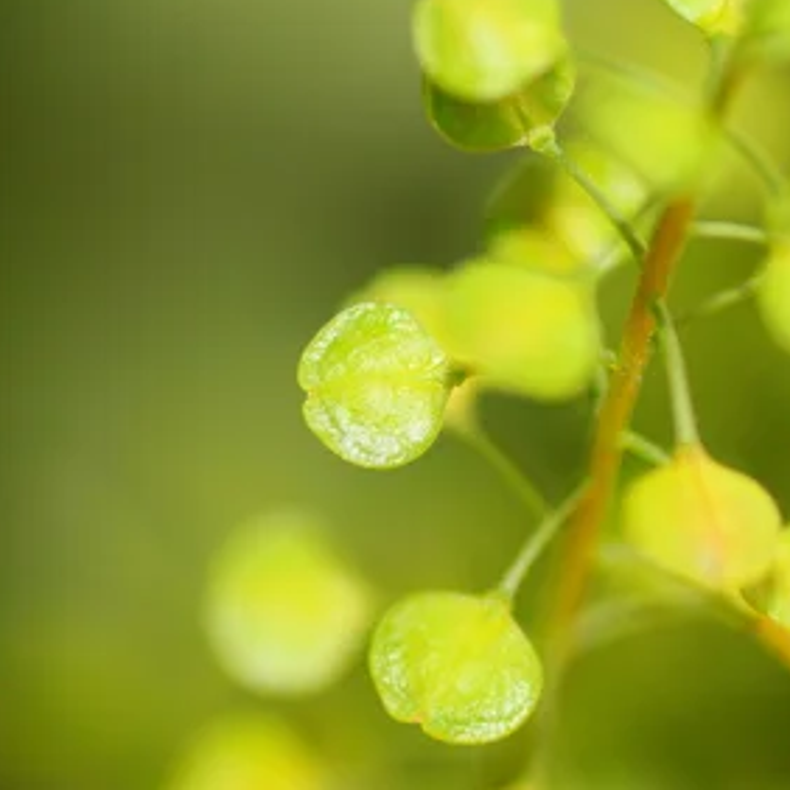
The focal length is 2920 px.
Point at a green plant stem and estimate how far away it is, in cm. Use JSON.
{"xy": [626, 393], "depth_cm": 5.4}
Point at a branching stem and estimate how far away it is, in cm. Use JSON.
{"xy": [536, 544], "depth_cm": 5.5}
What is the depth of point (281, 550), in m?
0.065
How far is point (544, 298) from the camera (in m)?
0.053
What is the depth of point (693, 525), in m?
0.053
